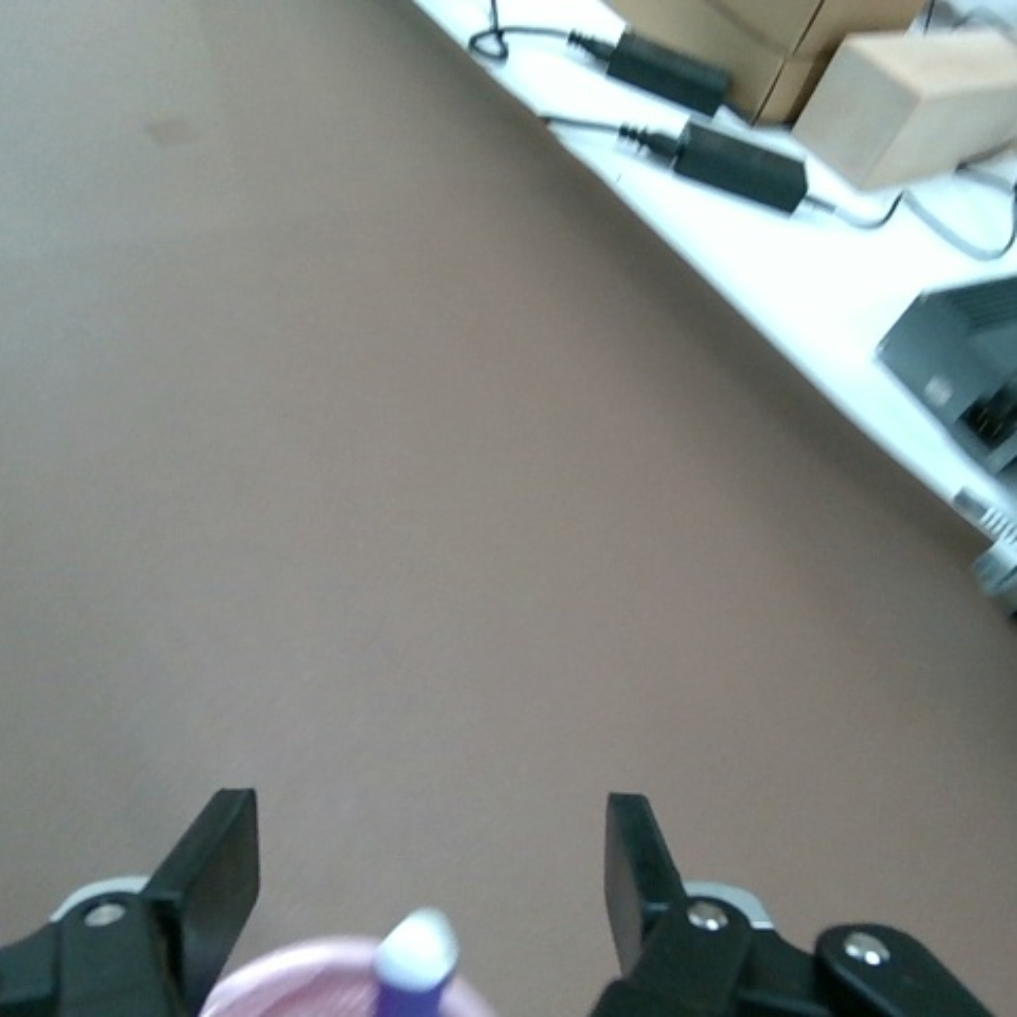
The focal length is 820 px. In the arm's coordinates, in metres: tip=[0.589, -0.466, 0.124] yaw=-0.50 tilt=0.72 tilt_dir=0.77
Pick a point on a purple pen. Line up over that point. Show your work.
Purple pen: pixel (416, 960)
Where the gripper would land: (354, 925)
Gap right in the image ≈ 0.012 m
Gap up in the image ≈ -0.015 m
Image right, in the arm's axes = (cos(yaw), sin(yaw)) = (cos(-0.50), sin(-0.50)) = (0.878, -0.479)
Image up, in the arm's axes = (-sin(yaw), cos(yaw)) = (0.479, 0.878)
Move = gap right * image right + gap up * image up = 0.012 * (0.878, -0.479) + (-0.015) * (0.479, 0.878) = (0.003, -0.019) m
New position = tip + move = (0.589, -0.466) + (0.003, -0.019) = (0.592, -0.485) m
Distance to move = sqrt(0.003^2 + (-0.019)^2) = 0.019 m
Lined up before the move (within 0.02 m)? 0.019 < 0.02, so yes
